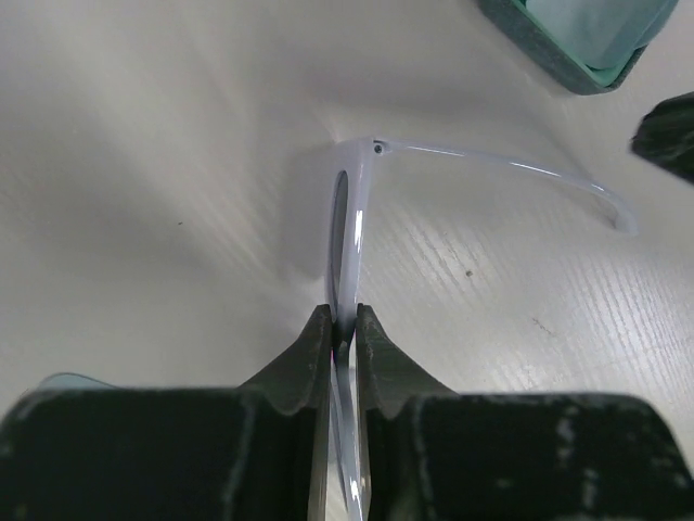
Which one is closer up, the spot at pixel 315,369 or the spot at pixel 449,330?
the spot at pixel 315,369
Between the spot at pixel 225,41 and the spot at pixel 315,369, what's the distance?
It's about 4.5 inches.
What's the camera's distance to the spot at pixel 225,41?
Approximately 5.5 inches.
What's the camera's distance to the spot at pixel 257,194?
It's roughly 6.1 inches from the lens.
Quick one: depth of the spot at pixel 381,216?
Roughly 6.6 inches.
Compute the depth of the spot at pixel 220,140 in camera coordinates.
Maybe 5.8 inches.
